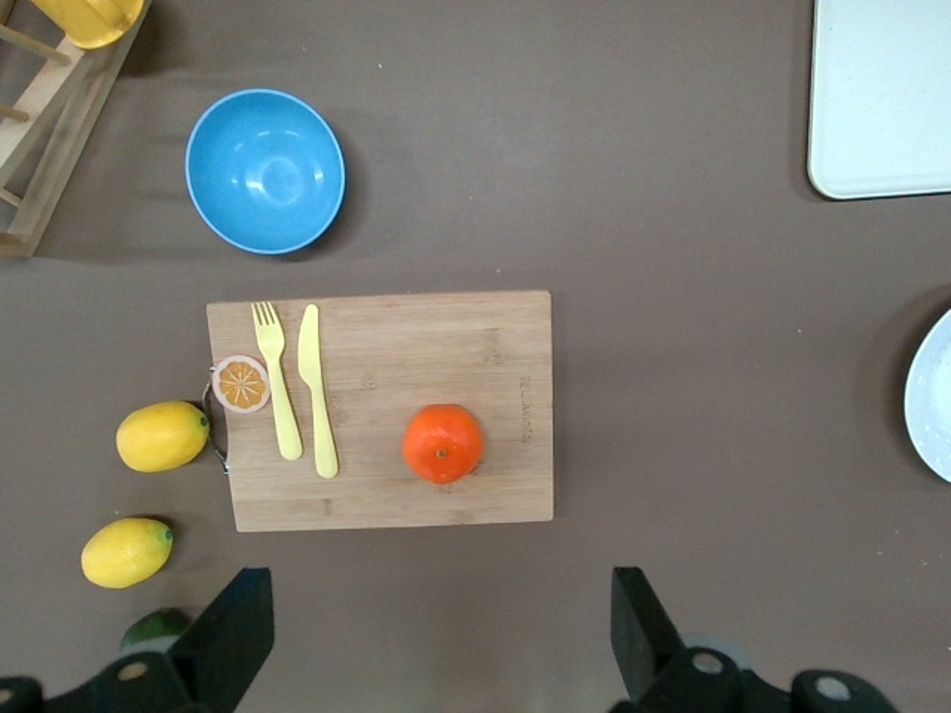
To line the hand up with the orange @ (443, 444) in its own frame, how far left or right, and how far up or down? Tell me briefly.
Move 23 millimeters left and 43 millimeters down.

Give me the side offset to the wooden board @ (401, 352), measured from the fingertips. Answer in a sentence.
The lateral shift required before the jaws line up with the wooden board @ (401, 352) is 66 millimeters left.

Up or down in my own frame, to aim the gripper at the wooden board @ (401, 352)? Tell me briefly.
Move the gripper up.

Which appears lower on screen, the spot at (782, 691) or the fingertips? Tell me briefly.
The spot at (782, 691) is lower in the camera image.

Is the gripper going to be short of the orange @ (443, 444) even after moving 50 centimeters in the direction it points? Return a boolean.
False

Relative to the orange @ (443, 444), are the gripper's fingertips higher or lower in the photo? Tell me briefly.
The gripper's fingertips are lower in the photo.

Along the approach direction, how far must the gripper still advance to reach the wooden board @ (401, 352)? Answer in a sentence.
Projected onto the approach axis, the distance from the fingertips to the wooden board @ (401, 352) comes to 399 millimeters.

